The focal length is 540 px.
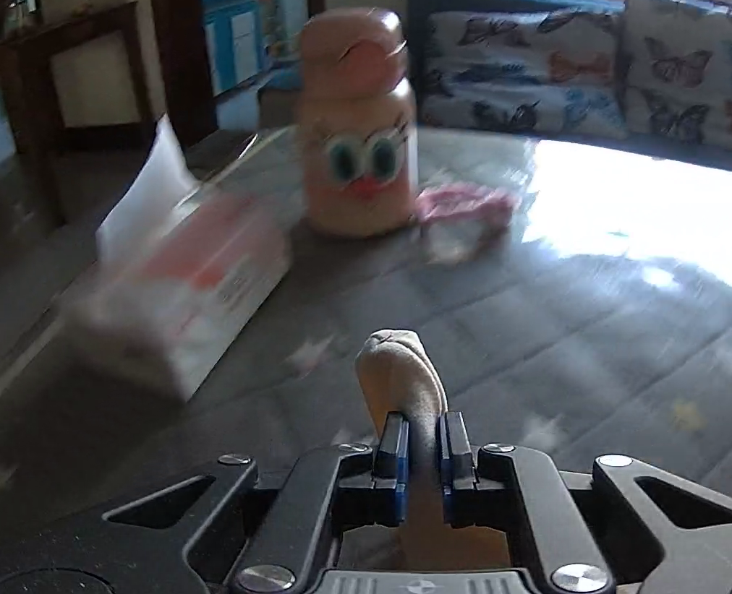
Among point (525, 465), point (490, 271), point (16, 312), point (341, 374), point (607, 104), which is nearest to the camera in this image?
point (525, 465)

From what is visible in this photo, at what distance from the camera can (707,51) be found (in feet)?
4.211

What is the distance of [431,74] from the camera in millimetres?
1573

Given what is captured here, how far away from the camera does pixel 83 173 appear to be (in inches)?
96.24

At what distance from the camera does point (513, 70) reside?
1477 millimetres

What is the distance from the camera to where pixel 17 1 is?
6.351 ft

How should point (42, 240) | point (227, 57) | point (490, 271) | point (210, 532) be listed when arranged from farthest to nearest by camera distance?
point (227, 57) > point (42, 240) > point (490, 271) > point (210, 532)

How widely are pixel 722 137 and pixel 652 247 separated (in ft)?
4.579

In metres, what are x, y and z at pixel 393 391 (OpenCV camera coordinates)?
(0.007, 0.025, 0.142)

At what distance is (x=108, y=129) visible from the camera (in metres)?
2.527

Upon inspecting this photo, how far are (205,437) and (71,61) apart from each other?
2872mm

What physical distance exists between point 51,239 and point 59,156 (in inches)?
41.87

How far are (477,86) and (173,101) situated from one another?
1.550 m

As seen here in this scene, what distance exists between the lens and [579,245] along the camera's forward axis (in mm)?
356

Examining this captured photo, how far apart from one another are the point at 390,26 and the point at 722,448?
0.308 meters

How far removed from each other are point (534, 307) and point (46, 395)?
11.52 inches

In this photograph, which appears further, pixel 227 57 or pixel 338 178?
pixel 227 57

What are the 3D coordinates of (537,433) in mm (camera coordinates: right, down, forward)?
(78, 63, 233)

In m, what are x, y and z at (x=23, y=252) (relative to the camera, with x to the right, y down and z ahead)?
(-1.430, -0.179, 1.902)

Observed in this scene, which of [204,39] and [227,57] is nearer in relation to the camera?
[204,39]

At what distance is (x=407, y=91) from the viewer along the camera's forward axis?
0.344 meters

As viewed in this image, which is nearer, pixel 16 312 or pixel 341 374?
pixel 341 374

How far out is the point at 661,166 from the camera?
0.464 m
